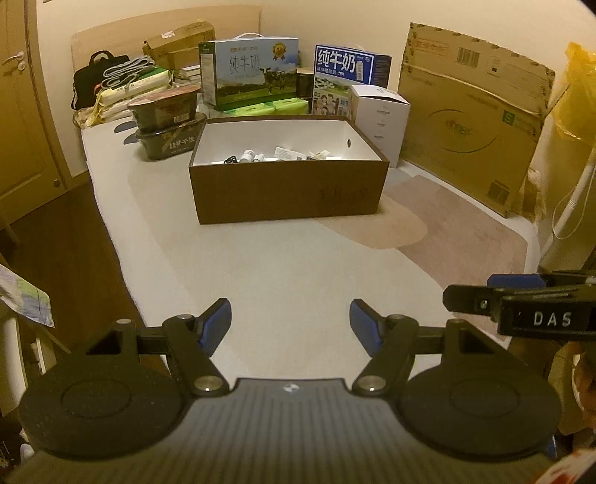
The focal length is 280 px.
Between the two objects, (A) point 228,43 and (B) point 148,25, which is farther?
(B) point 148,25

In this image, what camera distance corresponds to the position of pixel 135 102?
0.589 m

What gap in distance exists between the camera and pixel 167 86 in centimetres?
105.1

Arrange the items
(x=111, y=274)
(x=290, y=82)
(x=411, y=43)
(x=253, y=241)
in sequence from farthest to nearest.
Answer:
(x=111, y=274) > (x=290, y=82) > (x=411, y=43) > (x=253, y=241)

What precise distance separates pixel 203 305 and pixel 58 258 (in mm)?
1187

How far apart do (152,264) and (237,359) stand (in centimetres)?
21.8

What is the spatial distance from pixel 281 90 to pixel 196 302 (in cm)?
68.4

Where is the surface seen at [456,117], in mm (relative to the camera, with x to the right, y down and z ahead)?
(407, -292, 551)

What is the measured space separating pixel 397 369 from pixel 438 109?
716 mm

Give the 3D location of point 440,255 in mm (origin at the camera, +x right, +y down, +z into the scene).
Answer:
(274, 35, 455)

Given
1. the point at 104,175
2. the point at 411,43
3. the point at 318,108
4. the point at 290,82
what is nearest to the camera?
the point at 411,43

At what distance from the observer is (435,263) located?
1.448 ft

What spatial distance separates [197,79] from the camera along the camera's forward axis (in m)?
1.224

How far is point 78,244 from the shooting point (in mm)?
1078

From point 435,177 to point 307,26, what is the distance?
1396 mm

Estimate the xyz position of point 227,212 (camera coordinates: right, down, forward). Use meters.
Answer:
(-0.110, -0.041, 0.477)

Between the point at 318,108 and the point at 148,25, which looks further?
the point at 148,25

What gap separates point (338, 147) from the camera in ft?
2.242

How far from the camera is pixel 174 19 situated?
1.221 meters

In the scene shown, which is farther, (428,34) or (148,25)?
(148,25)

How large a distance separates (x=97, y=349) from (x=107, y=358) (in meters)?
0.012

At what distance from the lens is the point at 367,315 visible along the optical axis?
0.362 feet

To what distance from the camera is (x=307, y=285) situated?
15.76 inches
